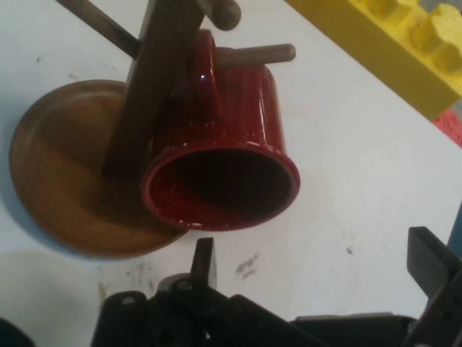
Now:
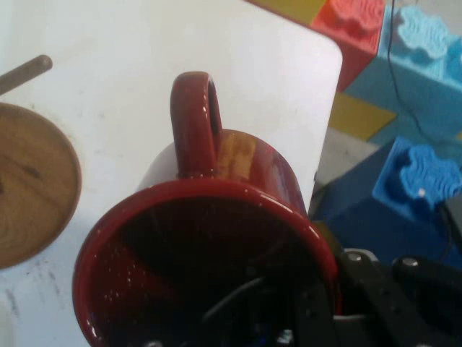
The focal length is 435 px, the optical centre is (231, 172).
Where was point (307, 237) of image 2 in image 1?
moved
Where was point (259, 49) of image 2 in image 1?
[394, 138]
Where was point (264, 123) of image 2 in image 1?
[390, 209]
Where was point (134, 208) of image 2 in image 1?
moved
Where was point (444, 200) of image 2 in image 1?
out of view
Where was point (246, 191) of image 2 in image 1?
moved
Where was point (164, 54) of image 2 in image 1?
[307, 111]
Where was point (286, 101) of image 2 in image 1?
[413, 196]
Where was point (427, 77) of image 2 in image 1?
out of view
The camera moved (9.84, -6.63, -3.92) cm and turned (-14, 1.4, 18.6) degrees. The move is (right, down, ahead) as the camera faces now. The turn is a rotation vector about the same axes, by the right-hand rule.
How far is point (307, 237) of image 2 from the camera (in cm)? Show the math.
Match in image 1: it moved, so can't triangulate
Depth by eye: about 13.2 cm
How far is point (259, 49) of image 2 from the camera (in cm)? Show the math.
Match in image 1: (394, 138)
Lens distortion: small
Without the rotation = (394, 138) rotated by (14, -1.4, -18.6) degrees = (354, -23)
Shift in x = 354 - 259 = 95 px
Pixels from centre = 354 - 231 = 123 px
Depth = (focal length * move right - pixels from centre * move ahead) / shift = (435 * 9.84 - 123 * (-3.92)) / 95 = (4280.4 - (-482.16)) / 95 = 4762.56 / 95 = 50.1 cm
